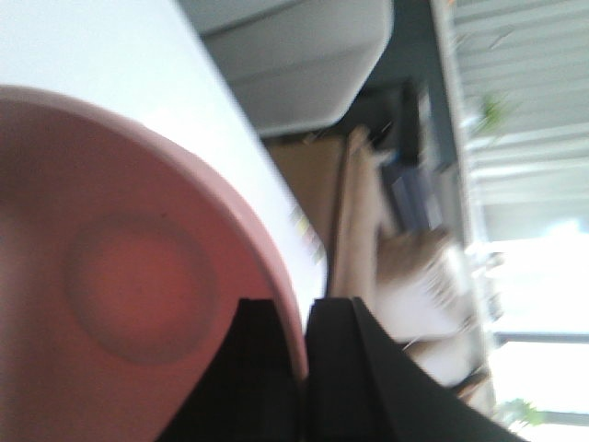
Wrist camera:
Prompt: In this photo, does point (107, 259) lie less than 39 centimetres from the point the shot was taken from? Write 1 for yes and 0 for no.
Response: 1

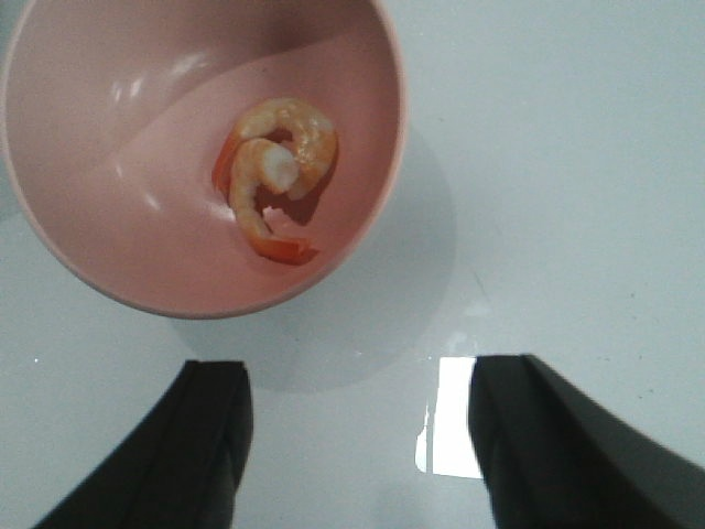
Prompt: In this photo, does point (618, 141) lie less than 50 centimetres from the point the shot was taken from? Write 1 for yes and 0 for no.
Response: 1

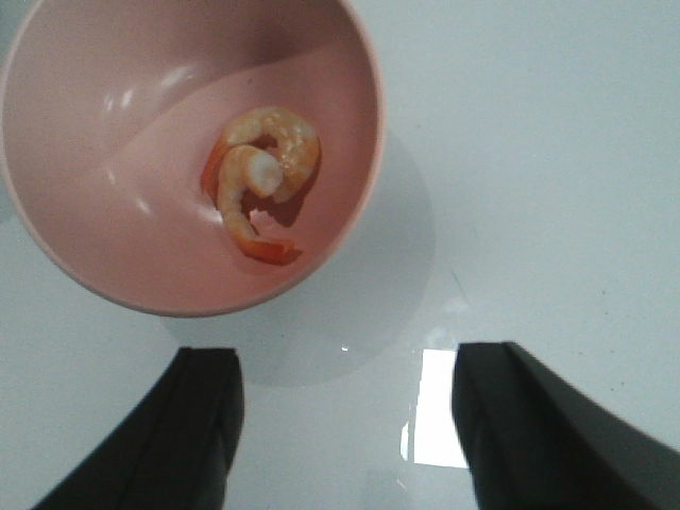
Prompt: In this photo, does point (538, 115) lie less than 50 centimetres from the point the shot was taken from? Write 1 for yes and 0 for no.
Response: 1

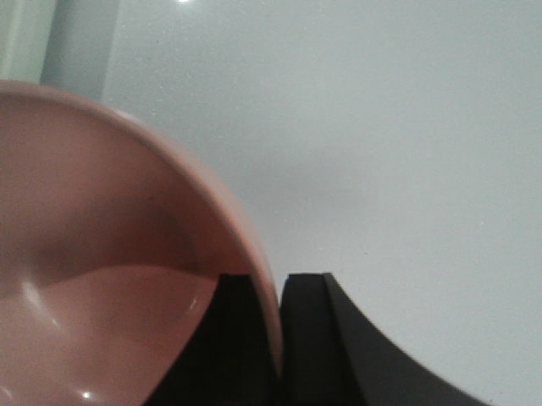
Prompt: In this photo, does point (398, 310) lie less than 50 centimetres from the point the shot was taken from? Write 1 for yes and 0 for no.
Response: 1

